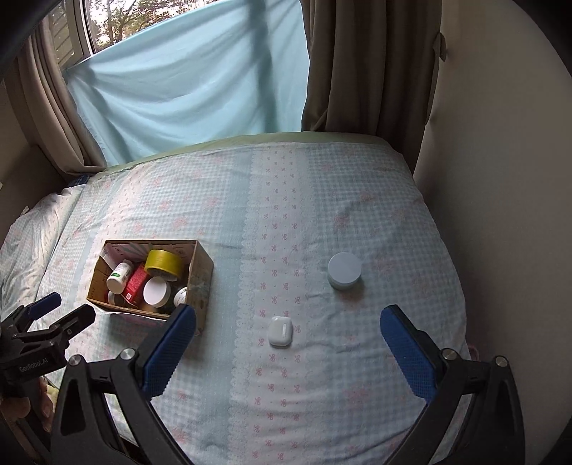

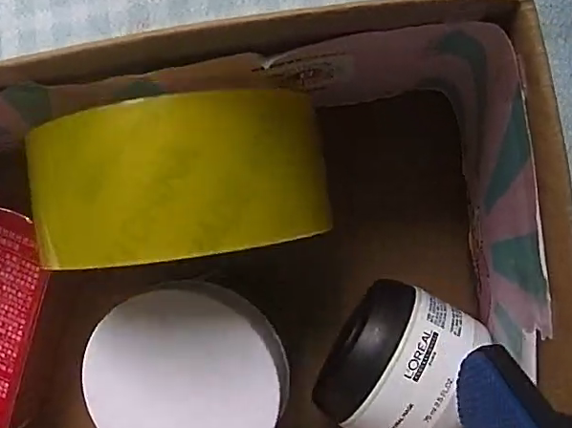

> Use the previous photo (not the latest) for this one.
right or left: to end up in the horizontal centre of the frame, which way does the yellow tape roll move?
right
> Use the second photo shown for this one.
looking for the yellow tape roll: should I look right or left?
left
